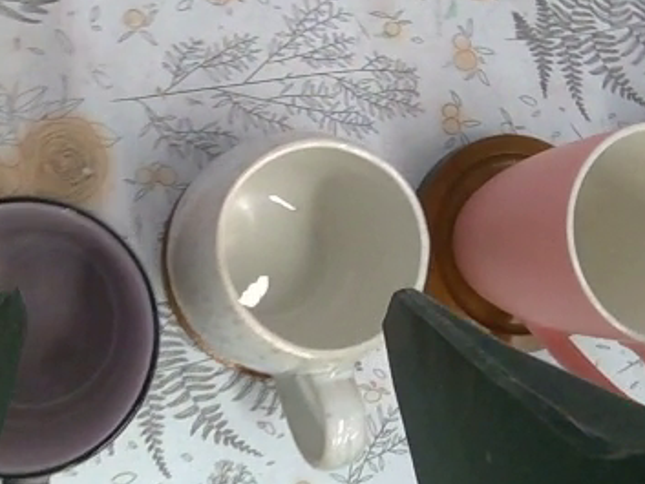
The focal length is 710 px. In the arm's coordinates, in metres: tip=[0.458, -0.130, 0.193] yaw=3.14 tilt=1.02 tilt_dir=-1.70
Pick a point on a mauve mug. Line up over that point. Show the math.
Mauve mug: at (81, 327)
Where the gripper would land: (151, 304)
Error right in the image ≈ -0.020 m
Error up in the image ≈ -0.009 m
Image right, in the arm's axes = (cos(yaw), sin(yaw)) = (cos(3.14), sin(3.14)) = (-1.000, 0.002)
Image up, in the arm's axes = (-sin(yaw), cos(yaw)) = (-0.002, -1.000)
Move = error right × image right + error up × image up = -0.020 × (-1.000, 0.002) + (-0.009) × (-0.002, -1.000) = (0.020, 0.009) m
New position = tip + move = (0.458, -0.130) + (0.020, 0.009) = (0.478, -0.121) m
Length of the move = √(0.020² + 0.009²) = 0.022 m
Already lined up (within 0.02 m)? 0.022 ≥ 0.02, so no
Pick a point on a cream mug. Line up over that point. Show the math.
Cream mug: at (304, 249)
Where the gripper would land: (151, 304)
Error right in the image ≈ 0.080 m
Error up in the image ≈ 0.026 m
Image right, in the arm's axes = (cos(yaw), sin(yaw)) = (cos(3.14), sin(3.14)) = (-1.000, 0.002)
Image up, in the arm's axes = (-sin(yaw), cos(yaw)) = (-0.002, -1.000)
Move = error right × image right + error up × image up = 0.080 × (-1.000, 0.002) + 0.026 × (-0.002, -1.000) = (-0.080, -0.026) m
New position = tip + move = (0.458, -0.130) + (-0.080, -0.026) = (0.378, -0.156) m
Length of the move = √((-0.080)² + (-0.026)²) = 0.084 m
Already lined up (within 0.02 m)? 0.084 ≥ 0.02, so no
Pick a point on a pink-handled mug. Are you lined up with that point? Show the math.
Pink-handled mug: at (618, 243)
Where the gripper would land: (151, 304)
Error right in the image ≈ 0.215 m
Error up in the image ≈ 0.027 m
Image right, in the arm's axes = (cos(yaw), sin(yaw)) = (cos(3.14), sin(3.14)) = (-1.000, 0.002)
Image up, in the arm's axes = (-sin(yaw), cos(yaw)) = (-0.002, -1.000)
Move = error right × image right + error up × image up = 0.215 × (-1.000, 0.002) + 0.027 × (-0.002, -1.000) = (-0.215, -0.027) m
New position = tip + move = (0.458, -0.130) + (-0.215, -0.027) = (0.243, -0.157) m
Length of the move = √((-0.215)² + (-0.027)²) = 0.217 m
Lined up (within 0.02 m)? 0.217 ≥ 0.02, so no
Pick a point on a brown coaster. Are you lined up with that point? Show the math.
Brown coaster: at (443, 196)
Where the gripper would land: (151, 304)
Error right in the image ≈ 0.152 m
Error up in the image ≈ 0.053 m
Image right, in the arm's axes = (cos(yaw), sin(yaw)) = (cos(3.14), sin(3.14)) = (-1.000, 0.002)
Image up, in the arm's axes = (-sin(yaw), cos(yaw)) = (-0.002, -1.000)
Move = error right × image right + error up × image up = 0.152 × (-1.000, 0.002) + 0.053 × (-0.002, -1.000) = (-0.152, -0.053) m
New position = tip + move = (0.458, -0.130) + (-0.152, -0.053) = (0.306, -0.183) m
Length of the move = √((-0.152)² + (-0.053)²) = 0.161 m
Lined up (within 0.02 m)? 0.161 ≥ 0.02, so no
